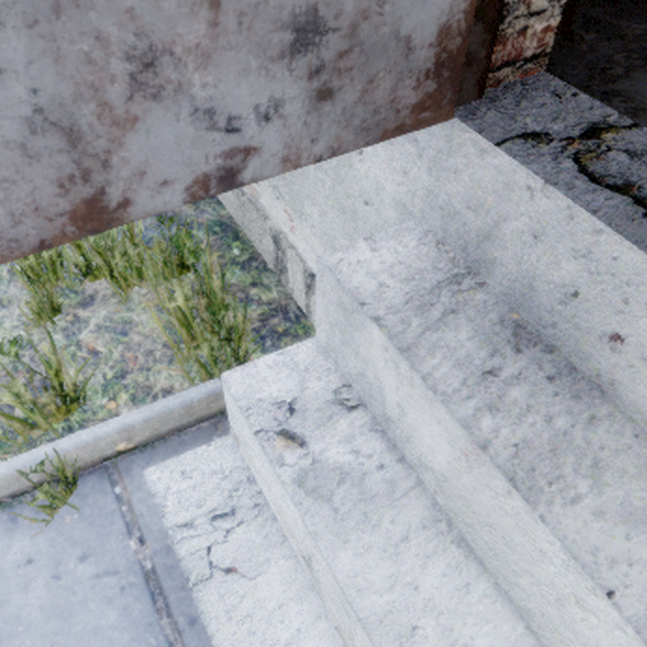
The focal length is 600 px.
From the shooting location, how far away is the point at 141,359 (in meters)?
2.46

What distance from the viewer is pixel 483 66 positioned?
4.58ft

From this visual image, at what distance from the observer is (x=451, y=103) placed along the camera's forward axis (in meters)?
1.36

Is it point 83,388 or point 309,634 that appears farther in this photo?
point 83,388

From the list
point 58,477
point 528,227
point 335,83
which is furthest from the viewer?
point 58,477

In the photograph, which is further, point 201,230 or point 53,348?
point 201,230

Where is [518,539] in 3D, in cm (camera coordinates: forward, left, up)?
(113, -36, -41)

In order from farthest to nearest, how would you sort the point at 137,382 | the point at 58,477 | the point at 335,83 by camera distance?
the point at 137,382, the point at 58,477, the point at 335,83

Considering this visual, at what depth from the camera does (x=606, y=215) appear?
1.16 m

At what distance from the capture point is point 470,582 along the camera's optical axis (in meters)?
1.26

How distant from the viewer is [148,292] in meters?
2.75

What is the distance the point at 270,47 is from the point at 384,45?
0.24 metres

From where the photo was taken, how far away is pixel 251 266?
114 inches

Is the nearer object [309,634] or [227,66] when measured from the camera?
[227,66]

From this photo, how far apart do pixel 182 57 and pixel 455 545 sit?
3.62ft

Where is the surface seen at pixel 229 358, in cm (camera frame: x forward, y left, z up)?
(217, 35, -14)

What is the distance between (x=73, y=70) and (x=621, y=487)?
3.76 feet

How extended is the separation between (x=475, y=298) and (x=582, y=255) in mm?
282

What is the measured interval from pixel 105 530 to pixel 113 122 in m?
1.44

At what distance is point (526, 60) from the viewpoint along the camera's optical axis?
1.49 meters

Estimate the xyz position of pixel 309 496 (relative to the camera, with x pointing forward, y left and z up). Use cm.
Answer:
(139, 4, -42)

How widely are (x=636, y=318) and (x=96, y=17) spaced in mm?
1015

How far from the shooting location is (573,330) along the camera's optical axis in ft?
4.20
